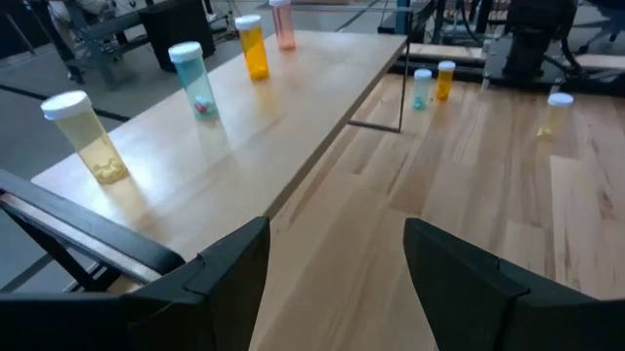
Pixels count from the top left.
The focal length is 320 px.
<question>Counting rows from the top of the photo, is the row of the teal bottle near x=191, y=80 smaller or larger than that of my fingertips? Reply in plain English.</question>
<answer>The row number is smaller for the teal bottle near x=191, y=80.</answer>
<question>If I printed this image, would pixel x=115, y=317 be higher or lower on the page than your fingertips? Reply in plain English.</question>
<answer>Pixel x=115, y=317 is lower in the image.</answer>
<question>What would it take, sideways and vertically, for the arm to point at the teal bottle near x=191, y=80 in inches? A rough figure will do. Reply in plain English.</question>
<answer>That's 5 in to the left and 2 in up.</answer>
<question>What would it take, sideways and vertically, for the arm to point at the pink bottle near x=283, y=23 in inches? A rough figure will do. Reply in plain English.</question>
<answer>That's 2 in to the left and 4 in up.</answer>
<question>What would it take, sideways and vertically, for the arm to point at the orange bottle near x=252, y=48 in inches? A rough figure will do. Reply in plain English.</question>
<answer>That's 3 in to the left and 3 in up.</answer>
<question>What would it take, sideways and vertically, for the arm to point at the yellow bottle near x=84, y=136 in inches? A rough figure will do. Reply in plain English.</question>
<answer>That's 7 in to the left and 0 in up.</answer>
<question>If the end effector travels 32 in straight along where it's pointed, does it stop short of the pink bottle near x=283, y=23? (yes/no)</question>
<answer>No</answer>
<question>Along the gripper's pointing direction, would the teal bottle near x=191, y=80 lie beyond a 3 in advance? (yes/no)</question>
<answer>Yes</answer>
